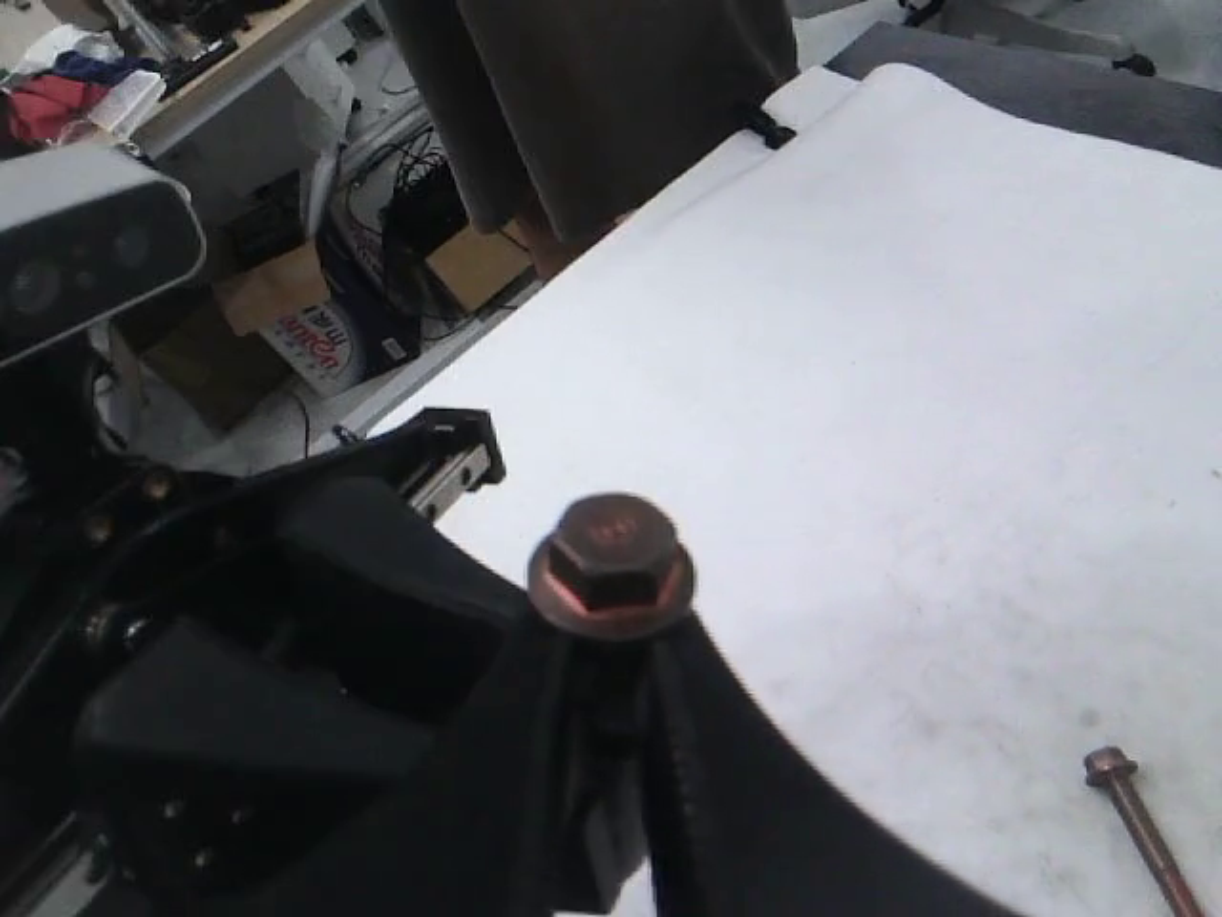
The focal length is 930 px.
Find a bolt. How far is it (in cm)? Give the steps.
Pixel: (613, 577)
Edge pixels: (531, 567), (692, 567)
Apparent size = 692 - 531 = 161 px
Actual size ≈ 2.0 cm
Distance = focal length * actual size / apparent size = 930 * 2.0 / 161 = 11.6 cm
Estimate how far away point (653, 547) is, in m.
0.116
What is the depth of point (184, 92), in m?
1.520
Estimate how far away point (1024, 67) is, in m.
0.675
